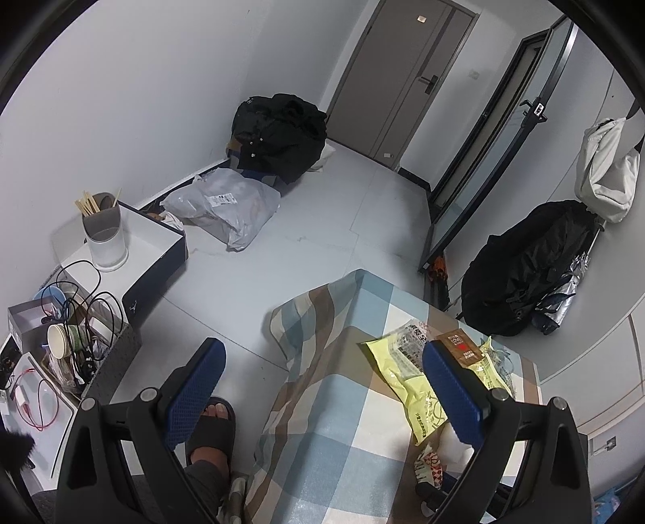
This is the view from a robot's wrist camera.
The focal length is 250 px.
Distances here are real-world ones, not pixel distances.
**Please determine how far apart pixel (487, 143) and pixel (119, 212) are.**
179.4 centimetres.

**Pixel (363, 153) vs pixel (290, 64): how much deeper into the scene is the first?**
115.0 centimetres.

**How far are pixel (290, 64) and pixel (351, 354) from each other?**
152.2 centimetres.

